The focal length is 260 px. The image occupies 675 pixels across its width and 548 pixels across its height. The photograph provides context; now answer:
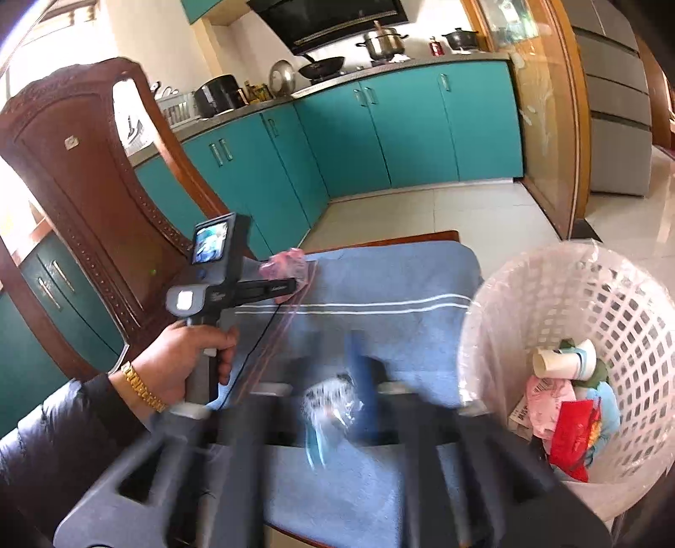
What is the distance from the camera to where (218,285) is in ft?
0.752

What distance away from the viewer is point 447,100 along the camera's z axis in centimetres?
103.3

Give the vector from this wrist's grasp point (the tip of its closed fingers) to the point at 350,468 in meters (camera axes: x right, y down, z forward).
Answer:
(0.012, 0.124, 0.040)

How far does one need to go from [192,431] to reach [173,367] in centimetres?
16.2

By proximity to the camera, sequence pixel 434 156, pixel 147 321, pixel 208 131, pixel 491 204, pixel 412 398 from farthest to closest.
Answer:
pixel 434 156
pixel 491 204
pixel 208 131
pixel 147 321
pixel 412 398

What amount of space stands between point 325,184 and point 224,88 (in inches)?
35.03

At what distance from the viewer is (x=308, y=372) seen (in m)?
0.267

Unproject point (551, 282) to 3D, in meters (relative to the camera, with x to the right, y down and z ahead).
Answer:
(0.244, 0.010, 0.215)

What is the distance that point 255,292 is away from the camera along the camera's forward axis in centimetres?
26.6

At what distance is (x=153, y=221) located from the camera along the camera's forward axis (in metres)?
0.332

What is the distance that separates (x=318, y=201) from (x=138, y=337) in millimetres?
1356

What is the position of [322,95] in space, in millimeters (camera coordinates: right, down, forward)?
(-64, -993, 1205)

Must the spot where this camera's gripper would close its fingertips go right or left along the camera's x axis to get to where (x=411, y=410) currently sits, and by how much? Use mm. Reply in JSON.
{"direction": "right", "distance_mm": 25}

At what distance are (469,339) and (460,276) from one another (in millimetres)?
129

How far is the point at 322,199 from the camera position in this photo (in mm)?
1556

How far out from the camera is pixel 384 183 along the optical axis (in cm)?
148.2

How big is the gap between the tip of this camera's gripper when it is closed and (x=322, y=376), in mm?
147

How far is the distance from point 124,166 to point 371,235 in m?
1.100

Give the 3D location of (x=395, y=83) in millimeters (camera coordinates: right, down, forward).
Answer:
(319, -988, 1054)

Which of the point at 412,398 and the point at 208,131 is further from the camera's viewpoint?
the point at 208,131

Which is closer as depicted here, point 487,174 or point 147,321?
point 147,321

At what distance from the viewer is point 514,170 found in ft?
3.756

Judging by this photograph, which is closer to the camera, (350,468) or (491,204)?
(350,468)

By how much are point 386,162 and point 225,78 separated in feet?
3.511

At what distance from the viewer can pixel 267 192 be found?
1.098 m

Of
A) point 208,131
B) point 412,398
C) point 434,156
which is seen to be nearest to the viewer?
point 412,398

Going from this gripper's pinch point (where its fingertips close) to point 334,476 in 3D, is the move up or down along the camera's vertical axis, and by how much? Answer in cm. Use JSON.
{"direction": "down", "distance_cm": 13.1}
